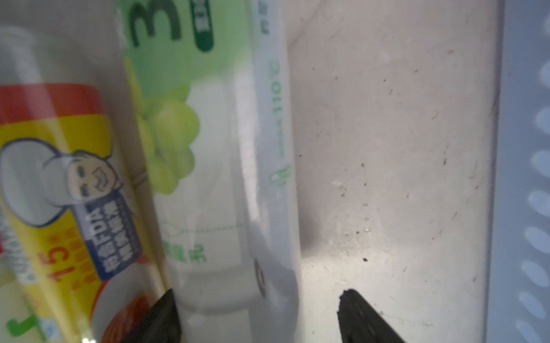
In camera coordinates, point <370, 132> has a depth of 0.102 metres.
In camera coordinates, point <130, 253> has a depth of 0.084 metres.
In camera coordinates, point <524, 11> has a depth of 0.088 metres.
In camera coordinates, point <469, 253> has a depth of 0.117 metres.
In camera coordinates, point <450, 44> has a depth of 0.095 metres.
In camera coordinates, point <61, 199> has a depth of 0.068 metres.
